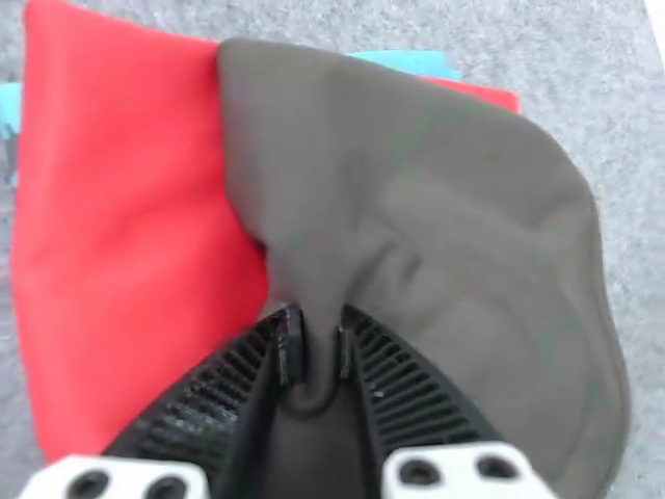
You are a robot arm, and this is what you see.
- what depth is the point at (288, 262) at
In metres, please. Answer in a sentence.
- The depth of the point at (288, 262) is 0.136 metres.
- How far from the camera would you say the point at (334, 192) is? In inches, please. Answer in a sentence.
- The distance from the camera to the point at (334, 192) is 5.7 inches.
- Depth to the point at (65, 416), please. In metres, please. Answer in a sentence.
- In this image, the depth of the point at (65, 416) is roughly 0.098 metres.
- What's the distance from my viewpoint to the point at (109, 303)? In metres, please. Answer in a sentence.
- The camera sees the point at (109, 303) at a depth of 0.108 metres.
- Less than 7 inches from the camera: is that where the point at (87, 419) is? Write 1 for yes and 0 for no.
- 1
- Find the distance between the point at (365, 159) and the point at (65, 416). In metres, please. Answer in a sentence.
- The Euclidean distance from the point at (365, 159) to the point at (65, 416) measures 0.106 metres.
